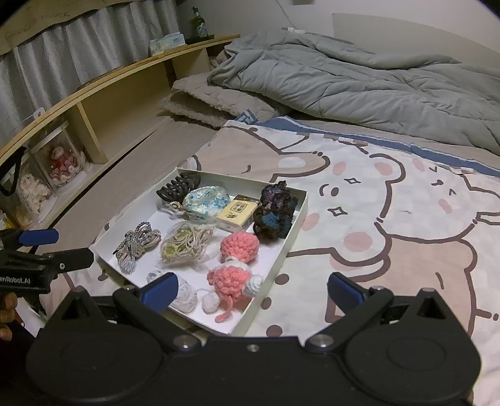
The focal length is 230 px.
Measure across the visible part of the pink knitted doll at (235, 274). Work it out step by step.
True span ≈ 13.7 cm
Edges: (215, 322), (253, 234)
Span in pixels = √((253 - 215)² + (322 - 234)²) = 96 px
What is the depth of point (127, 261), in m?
0.365
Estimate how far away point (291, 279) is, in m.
0.324
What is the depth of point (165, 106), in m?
0.859
